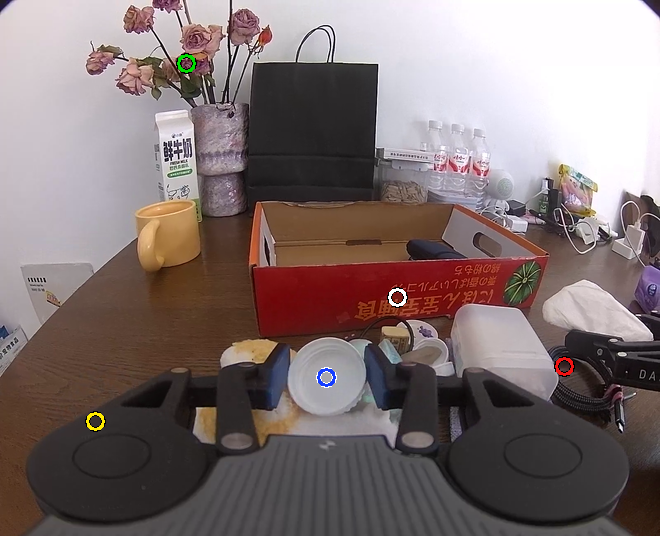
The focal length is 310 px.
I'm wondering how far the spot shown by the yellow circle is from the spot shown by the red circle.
0.337 meters
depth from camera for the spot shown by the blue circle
0.151 meters
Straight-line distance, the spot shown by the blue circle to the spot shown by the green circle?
0.539 meters
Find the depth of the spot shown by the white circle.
0.269 meters
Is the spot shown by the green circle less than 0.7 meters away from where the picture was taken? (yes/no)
Yes
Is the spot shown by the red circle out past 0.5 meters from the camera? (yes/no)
No
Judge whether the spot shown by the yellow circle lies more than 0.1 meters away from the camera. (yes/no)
No
